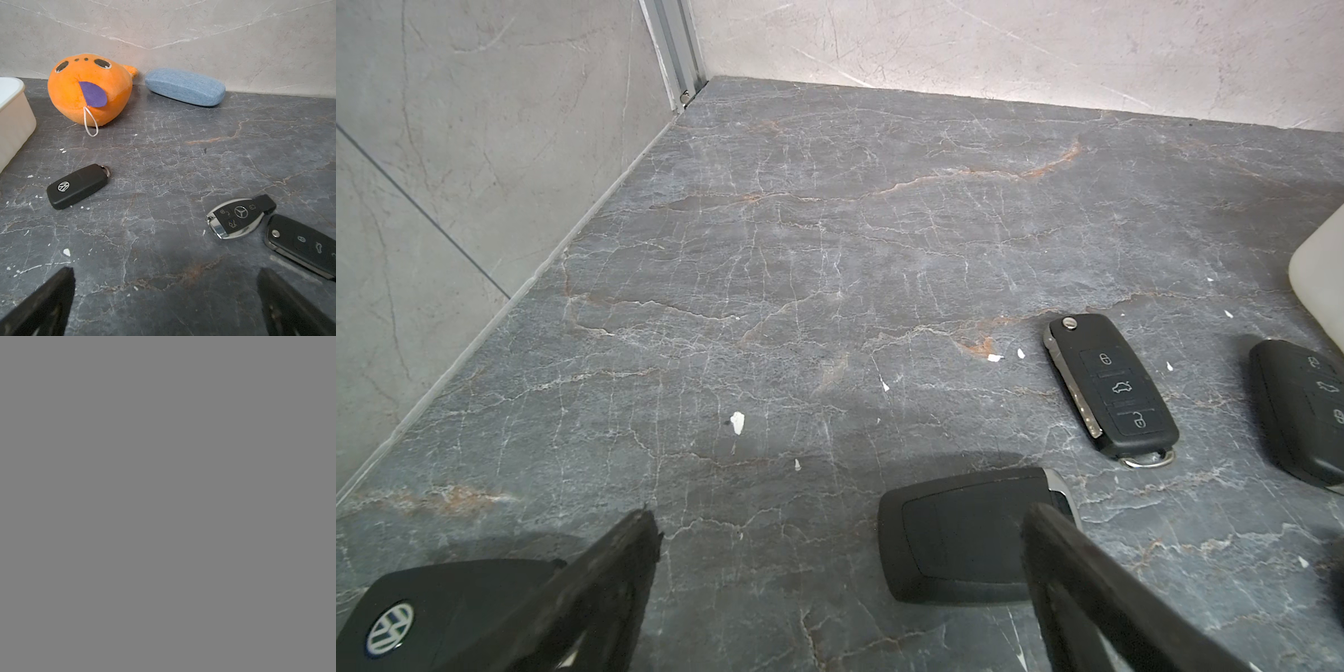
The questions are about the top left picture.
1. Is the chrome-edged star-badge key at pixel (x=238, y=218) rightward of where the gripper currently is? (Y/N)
Y
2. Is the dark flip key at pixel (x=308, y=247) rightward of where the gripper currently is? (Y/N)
Y
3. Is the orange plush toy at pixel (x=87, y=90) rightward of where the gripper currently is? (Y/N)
N
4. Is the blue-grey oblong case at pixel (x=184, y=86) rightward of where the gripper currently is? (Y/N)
Y
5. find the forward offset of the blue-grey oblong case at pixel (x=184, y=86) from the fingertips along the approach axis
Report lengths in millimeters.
Estimated 286 mm.
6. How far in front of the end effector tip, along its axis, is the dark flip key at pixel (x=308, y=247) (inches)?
Still 2.2 in.
